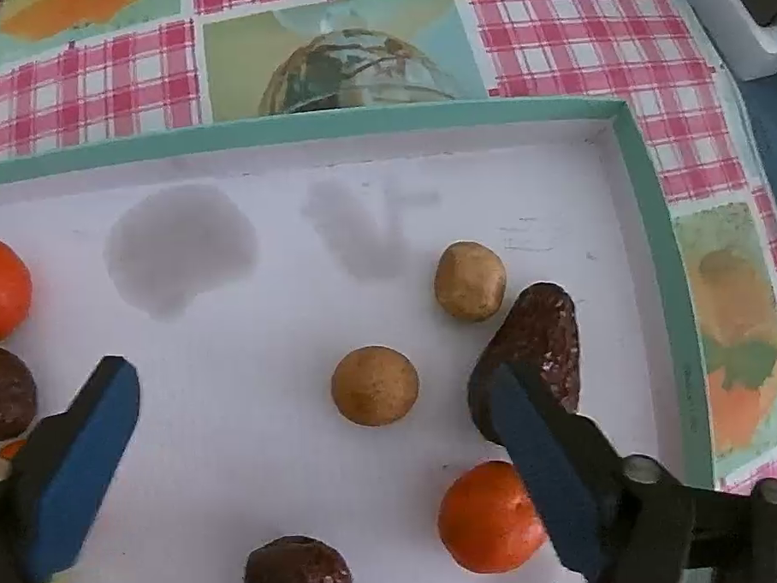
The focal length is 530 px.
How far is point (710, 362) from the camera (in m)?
0.163
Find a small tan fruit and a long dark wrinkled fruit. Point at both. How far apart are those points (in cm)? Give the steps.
Small tan fruit: pixel (373, 385), depth ≈ 15.1 cm
Long dark wrinkled fruit: pixel (536, 347), depth ≈ 14.5 cm
Offset in the image plane ≈ 5.0 cm
Depth offset = 15.1 - 14.5 = 0.6 cm
Total distance = √(offset in the image plane² + depth offset²) = √(5.0² + 0.6²) = 5.0 cm
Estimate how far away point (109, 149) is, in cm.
18.0
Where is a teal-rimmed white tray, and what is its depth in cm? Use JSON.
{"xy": [647, 184], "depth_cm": 16.4}
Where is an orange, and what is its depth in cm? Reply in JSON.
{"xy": [484, 518], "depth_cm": 12.8}
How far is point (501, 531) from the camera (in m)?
0.125
